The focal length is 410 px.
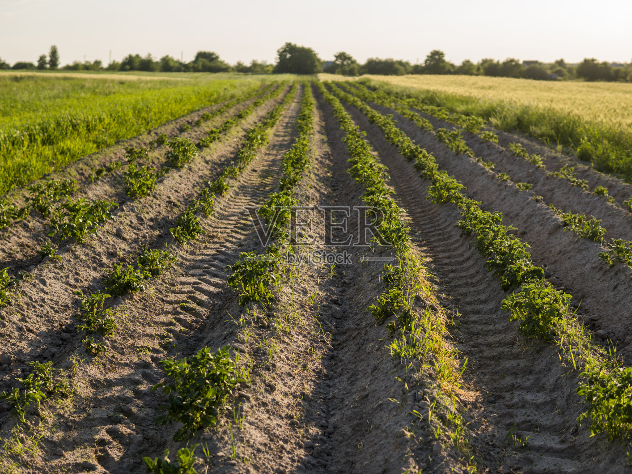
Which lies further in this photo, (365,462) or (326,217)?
(326,217)

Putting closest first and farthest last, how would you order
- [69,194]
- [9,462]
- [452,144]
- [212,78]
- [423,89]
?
[9,462] < [69,194] < [452,144] < [423,89] < [212,78]

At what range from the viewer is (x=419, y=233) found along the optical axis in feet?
26.9

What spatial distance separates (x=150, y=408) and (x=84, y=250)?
348cm

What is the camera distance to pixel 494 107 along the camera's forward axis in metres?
18.7

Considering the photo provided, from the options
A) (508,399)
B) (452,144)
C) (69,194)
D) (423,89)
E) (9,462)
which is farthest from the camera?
(423,89)

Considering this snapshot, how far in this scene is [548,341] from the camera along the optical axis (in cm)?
467

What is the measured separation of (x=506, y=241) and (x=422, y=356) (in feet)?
8.46

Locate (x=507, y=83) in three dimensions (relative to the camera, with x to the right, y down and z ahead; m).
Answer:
(17.61, -14.10, 37.83)

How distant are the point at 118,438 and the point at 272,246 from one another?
3240 mm

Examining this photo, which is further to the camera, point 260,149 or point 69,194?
point 260,149

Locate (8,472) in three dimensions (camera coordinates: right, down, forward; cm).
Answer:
(-241, 185, 326)

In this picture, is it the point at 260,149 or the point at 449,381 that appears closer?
the point at 449,381

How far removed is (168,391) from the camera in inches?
141

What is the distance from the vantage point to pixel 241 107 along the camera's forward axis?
23.3 metres

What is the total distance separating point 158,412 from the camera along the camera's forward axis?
410 cm

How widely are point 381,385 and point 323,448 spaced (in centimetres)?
85

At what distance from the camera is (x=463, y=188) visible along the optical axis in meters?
10.4

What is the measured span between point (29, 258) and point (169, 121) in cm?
1126

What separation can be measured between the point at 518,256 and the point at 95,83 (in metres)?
38.5

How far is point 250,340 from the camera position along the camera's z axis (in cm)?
473

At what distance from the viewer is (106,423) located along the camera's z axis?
12.9 ft

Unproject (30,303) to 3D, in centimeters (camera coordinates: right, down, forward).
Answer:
(-360, 84, 523)
